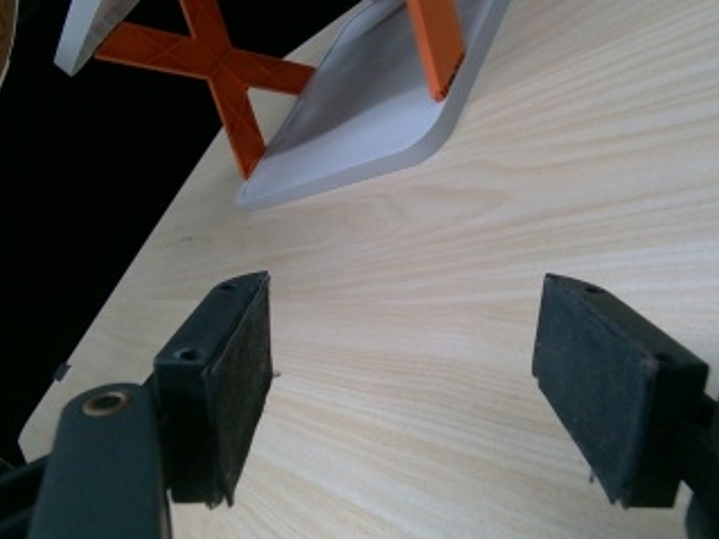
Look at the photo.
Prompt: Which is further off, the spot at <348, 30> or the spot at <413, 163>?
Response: That's the spot at <348, 30>.

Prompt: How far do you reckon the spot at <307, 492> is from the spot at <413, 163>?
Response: 17.4 cm or so.

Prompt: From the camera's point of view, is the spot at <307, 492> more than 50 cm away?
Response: no

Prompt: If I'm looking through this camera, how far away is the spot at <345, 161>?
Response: Its depth is about 31.5 cm.

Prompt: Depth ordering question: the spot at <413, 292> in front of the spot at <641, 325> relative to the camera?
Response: no

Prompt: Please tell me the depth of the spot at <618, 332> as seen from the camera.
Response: I'd estimate 7.3 cm.

